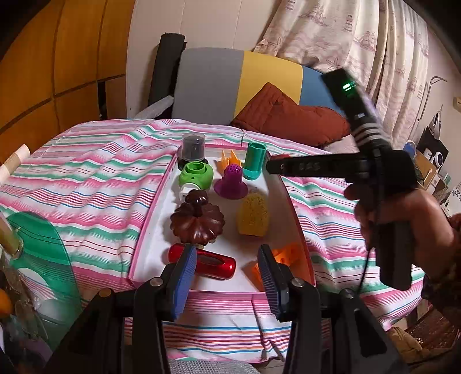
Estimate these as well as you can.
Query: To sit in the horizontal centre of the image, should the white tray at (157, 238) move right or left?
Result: Right.
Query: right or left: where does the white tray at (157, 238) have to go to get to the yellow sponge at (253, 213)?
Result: Right.
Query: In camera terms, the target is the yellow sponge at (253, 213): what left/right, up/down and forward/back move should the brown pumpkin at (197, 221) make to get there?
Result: Right: 6.6 centimetres, then up: 0.6 centimetres, then forward: 3.3 centimetres.
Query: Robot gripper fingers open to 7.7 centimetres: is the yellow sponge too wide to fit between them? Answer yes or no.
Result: No.
